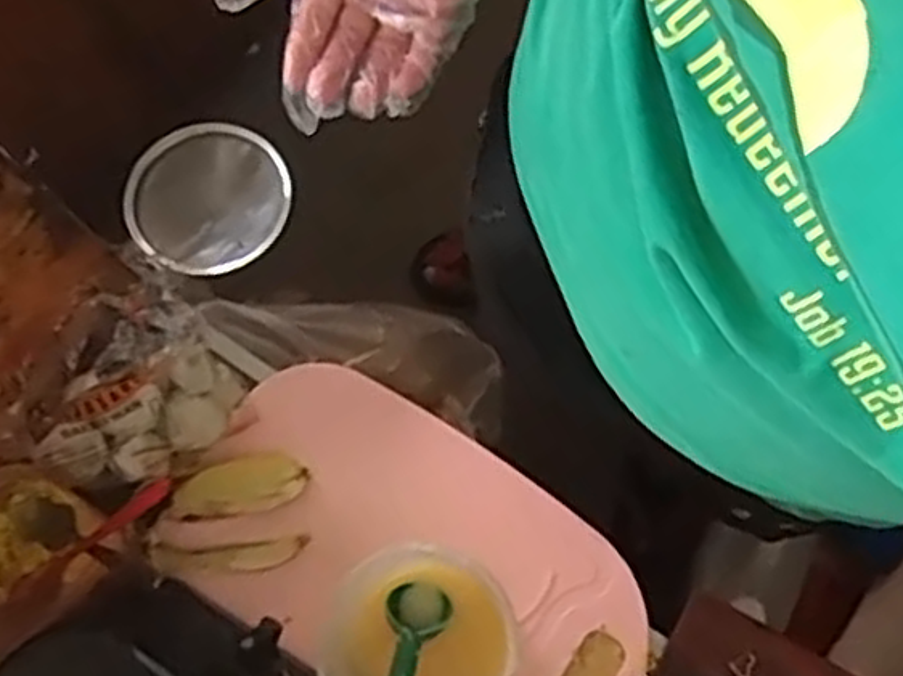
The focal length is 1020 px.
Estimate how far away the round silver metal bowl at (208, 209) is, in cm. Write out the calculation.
Endpoints: (122, 200), (293, 200)
Physical span: about 12.2 cm
Span in pixels = 293 - 122 = 171 px
Distance = focal length * physical span / span in pixels = 1020 * 12.2 / 171 = 72.8 cm
